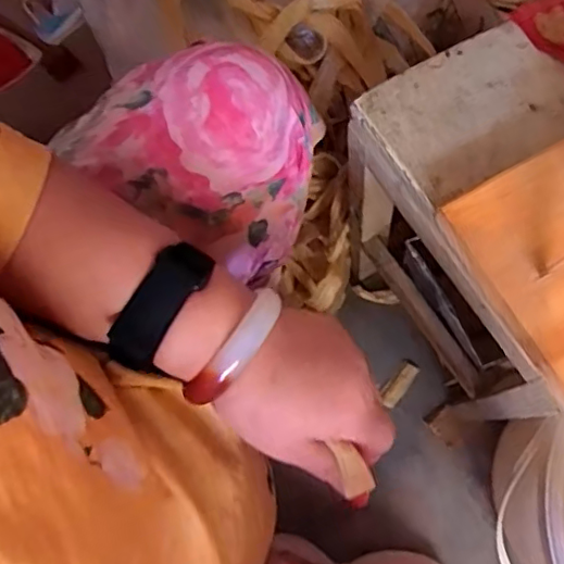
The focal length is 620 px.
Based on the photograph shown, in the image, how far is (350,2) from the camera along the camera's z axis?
608mm

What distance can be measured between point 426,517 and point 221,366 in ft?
2.035

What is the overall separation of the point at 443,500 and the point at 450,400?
13.9 cm

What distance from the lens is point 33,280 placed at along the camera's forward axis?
0.315 meters

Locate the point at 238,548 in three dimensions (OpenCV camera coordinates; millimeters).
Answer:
(-21, 146, 370)

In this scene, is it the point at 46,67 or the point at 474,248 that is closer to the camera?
the point at 474,248

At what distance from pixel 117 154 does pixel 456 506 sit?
0.656 m

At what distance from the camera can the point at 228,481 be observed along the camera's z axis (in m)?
0.373

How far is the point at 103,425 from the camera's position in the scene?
0.311 meters

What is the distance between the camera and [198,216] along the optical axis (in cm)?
42.1

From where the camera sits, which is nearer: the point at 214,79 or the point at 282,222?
the point at 214,79

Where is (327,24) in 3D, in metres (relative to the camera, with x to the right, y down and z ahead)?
(0.048, -0.266, 0.613)

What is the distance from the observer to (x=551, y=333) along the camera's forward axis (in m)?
0.351

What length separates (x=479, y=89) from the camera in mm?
422

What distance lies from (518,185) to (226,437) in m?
0.234

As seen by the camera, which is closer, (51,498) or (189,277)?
(51,498)

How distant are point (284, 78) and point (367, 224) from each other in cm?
25.3

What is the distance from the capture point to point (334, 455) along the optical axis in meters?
0.345

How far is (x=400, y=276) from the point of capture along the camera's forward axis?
2.212 feet

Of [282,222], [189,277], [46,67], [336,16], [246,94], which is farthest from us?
[46,67]

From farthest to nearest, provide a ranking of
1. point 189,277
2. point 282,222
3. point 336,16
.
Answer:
point 336,16
point 282,222
point 189,277

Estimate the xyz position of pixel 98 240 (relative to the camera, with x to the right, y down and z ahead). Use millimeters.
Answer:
(-90, -22, 322)

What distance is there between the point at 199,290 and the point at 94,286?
0.050 metres
